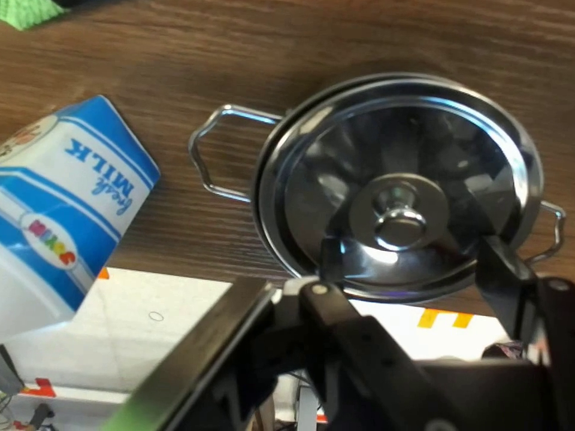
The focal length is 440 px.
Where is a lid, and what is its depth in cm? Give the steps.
Location: (402, 172)
Edge pixels: (255, 193), (541, 184)
Size in the image = sqrt((541 - 255)^2 + (193 - 184)^2) = 286 px
Real size ≈ 10.9 cm
Distance from the camera = focal length * real size / size in the image = 440 * 10.9 / 286 = 16.8 cm
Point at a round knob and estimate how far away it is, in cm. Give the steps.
Location: (402, 225)
Edge pixels: (374, 228), (425, 228)
Size in the image = 425 - 374 = 51 px
Real size ≈ 2.0 cm
Distance from the camera = focal length * real size / size in the image = 440 * 2.0 / 51 = 17.3 cm
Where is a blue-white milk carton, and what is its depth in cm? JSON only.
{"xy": [53, 193], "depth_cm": 13.2}
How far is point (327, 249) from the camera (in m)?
0.17
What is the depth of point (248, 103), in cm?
17.8
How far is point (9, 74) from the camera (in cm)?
17.3
